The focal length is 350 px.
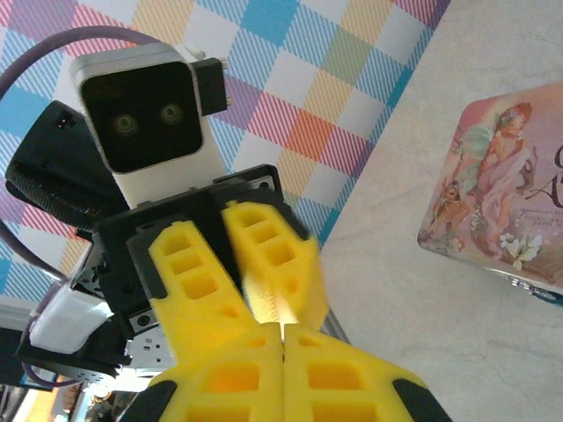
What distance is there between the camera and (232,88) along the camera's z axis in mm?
680

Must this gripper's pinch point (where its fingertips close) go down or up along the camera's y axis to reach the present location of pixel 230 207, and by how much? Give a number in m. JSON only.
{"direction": "up", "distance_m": 0.037}

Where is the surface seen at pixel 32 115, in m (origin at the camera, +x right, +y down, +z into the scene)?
(-0.444, -0.175, 0.620)

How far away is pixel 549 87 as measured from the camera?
1.033 ft

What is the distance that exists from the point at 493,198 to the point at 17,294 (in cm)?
87.3

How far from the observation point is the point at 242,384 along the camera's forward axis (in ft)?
0.237

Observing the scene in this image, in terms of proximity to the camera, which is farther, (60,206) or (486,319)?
(486,319)

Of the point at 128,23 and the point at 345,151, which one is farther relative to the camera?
the point at 345,151

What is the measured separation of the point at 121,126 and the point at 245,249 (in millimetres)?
71

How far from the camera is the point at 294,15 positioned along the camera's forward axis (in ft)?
2.157

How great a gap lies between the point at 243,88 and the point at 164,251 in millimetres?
612

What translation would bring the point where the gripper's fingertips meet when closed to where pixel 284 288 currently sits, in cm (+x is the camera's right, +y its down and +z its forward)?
(0.1, -1.0, 2.1)

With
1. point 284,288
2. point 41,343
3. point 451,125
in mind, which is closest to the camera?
point 284,288

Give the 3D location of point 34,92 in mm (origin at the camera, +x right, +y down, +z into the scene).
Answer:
(-431, -212, 607)

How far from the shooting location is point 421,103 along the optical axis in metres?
0.620

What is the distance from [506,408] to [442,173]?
0.816 feet

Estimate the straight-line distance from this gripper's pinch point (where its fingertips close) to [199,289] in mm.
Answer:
39

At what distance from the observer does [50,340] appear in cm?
36.7

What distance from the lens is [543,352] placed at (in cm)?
32.5

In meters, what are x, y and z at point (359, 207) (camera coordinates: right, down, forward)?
(0.165, -0.009, 0.698)

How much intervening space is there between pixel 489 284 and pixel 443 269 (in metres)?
0.070

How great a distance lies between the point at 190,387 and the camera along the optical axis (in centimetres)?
6.1

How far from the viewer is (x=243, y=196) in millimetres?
158

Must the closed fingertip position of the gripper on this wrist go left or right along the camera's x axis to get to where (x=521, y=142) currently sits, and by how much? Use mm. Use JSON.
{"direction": "right", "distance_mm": 227}

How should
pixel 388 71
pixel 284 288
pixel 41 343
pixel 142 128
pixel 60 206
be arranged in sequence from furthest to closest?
pixel 388 71 → pixel 41 343 → pixel 60 206 → pixel 142 128 → pixel 284 288

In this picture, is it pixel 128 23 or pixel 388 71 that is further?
pixel 388 71

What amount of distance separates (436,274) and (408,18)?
54.3cm
